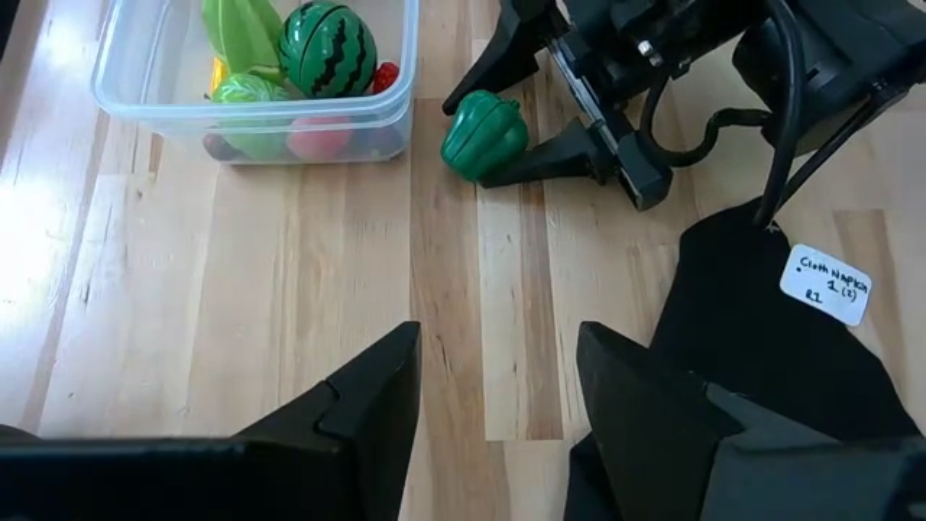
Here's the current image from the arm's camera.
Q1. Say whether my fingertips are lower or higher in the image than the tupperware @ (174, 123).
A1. lower

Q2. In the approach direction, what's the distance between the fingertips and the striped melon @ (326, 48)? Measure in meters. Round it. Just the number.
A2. 0.21

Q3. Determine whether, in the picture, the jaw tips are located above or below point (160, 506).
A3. above

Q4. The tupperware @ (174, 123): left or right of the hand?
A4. left

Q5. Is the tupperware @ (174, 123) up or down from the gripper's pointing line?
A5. up

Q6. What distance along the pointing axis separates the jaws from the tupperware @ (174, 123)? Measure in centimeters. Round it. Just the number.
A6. 17

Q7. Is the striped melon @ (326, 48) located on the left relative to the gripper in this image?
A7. yes

